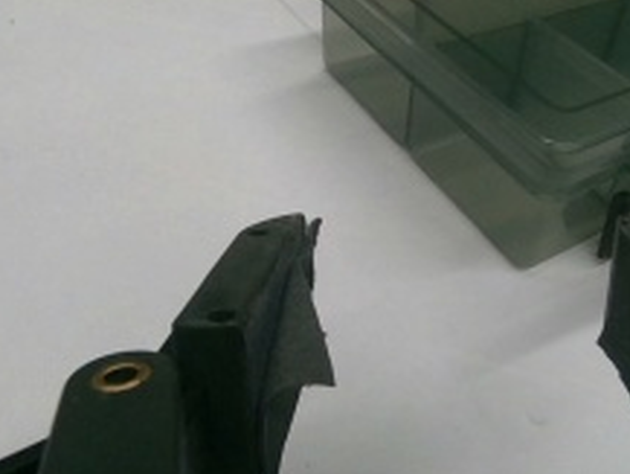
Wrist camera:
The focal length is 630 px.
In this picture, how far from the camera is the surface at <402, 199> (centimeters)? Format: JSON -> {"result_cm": 20.7}
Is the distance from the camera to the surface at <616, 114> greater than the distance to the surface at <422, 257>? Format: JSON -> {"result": false}
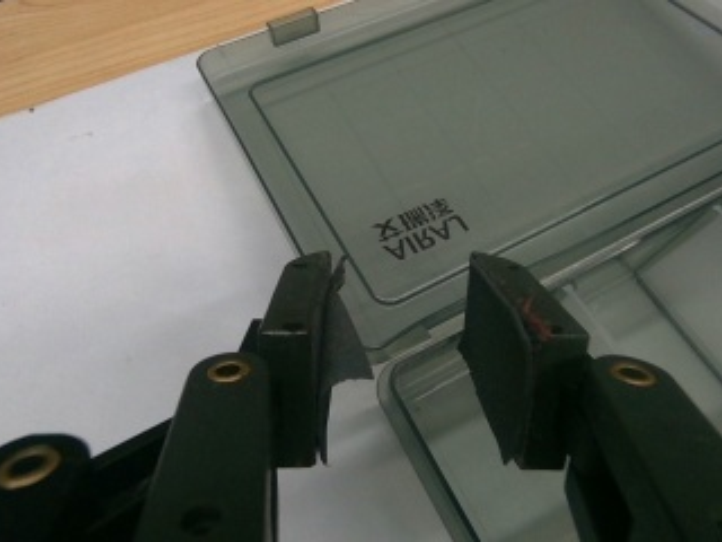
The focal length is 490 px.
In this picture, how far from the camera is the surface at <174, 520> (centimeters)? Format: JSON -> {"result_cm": 4.8}
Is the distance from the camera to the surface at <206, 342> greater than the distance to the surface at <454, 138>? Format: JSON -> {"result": false}
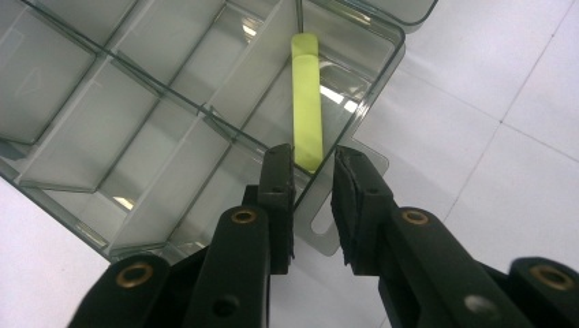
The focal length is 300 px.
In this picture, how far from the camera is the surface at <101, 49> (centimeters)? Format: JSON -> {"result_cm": 15.5}
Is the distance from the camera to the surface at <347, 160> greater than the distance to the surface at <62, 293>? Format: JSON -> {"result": false}
